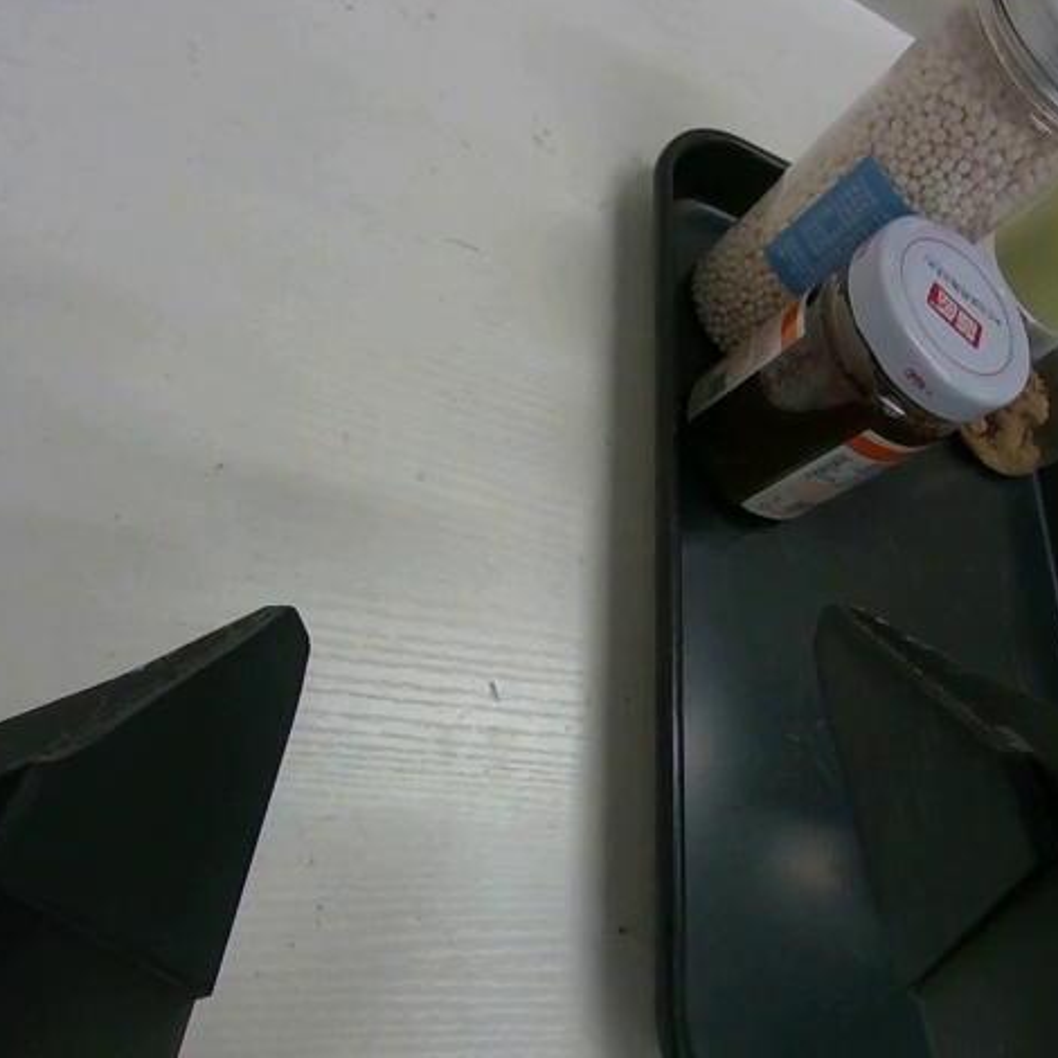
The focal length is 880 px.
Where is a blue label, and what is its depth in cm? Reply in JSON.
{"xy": [858, 203], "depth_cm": 26.7}
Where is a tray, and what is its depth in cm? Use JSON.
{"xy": [998, 572], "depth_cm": 37.2}
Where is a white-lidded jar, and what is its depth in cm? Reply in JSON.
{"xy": [1043, 68], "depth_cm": 22.0}
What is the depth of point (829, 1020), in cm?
25.8
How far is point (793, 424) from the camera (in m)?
0.268
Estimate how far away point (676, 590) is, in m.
0.256
